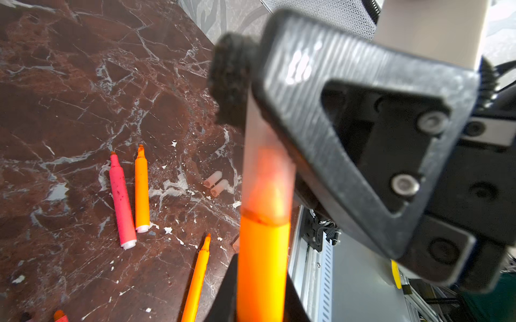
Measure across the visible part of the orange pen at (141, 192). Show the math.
Real size ≈ 12.1 cm
Endpoints: (141, 145), (142, 232)
Apparent size = √((142 - 141)² + (232 - 145)²) = 87 px
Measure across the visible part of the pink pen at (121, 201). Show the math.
Real size ≈ 12.3 cm
Endpoints: (113, 151), (129, 248)
Apparent size = √((129 - 113)² + (248 - 151)²) = 98 px
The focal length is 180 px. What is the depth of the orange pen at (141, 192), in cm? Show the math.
Distance from the camera = focal length · real size / apparent size = 180 · 12.1 / 87 = 25.0 cm
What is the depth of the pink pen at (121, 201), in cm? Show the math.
Distance from the camera = focal length · real size / apparent size = 180 · 12.3 / 98 = 22.6 cm
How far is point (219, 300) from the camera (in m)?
0.062
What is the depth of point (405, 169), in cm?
6.3
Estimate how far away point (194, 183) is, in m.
0.316
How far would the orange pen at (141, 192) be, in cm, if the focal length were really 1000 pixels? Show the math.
Distance from the camera = focal length · real size / apparent size = 1000 · 12.1 / 87 = 139.1 cm
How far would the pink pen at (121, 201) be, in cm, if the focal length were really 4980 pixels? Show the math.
Distance from the camera = focal length · real size / apparent size = 4980 · 12.3 / 98 = 625.0 cm
